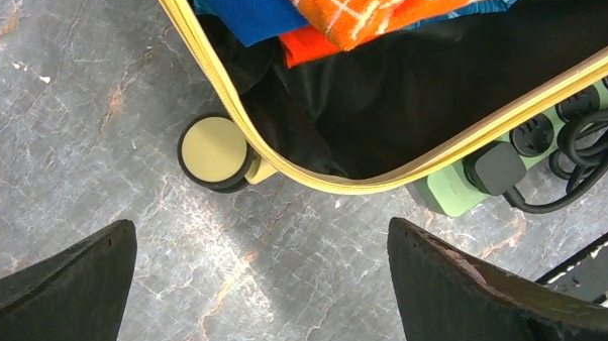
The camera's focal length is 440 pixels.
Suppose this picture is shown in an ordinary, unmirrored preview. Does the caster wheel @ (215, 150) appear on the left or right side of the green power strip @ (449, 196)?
left
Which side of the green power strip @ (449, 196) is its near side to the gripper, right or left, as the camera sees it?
left
